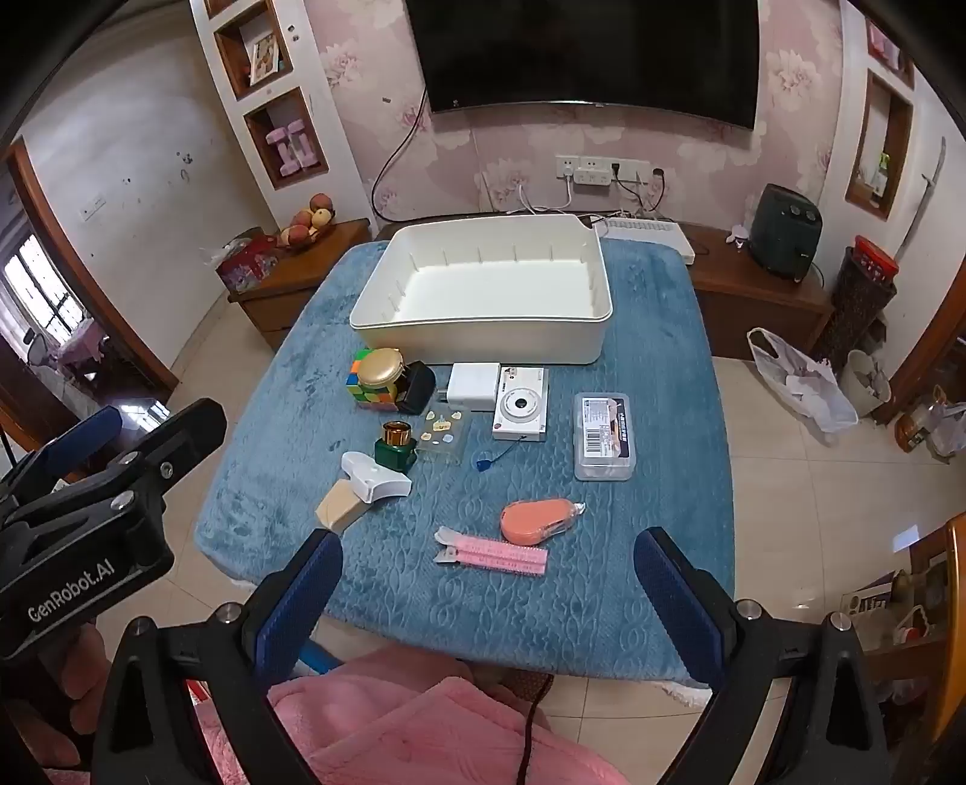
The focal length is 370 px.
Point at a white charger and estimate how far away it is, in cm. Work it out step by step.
Pixel: (474, 387)
Edges: (449, 383), (497, 388)
Size in the image = √((497 − 449)² + (388 − 383)²) = 48 px
Actual size ≈ 5.6 cm
Depth = focal length × actual size ÷ size in the image = 370 × 5.6 ÷ 48 = 43.2 cm
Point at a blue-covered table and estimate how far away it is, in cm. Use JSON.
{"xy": [652, 339], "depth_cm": 45.1}
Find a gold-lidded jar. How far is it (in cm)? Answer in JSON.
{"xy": [381, 369], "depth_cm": 39.5}
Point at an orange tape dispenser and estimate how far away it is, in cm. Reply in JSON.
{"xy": [538, 520], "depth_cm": 32.9}
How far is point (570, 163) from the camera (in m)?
1.040
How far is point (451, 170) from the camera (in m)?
1.131
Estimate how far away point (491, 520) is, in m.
0.359
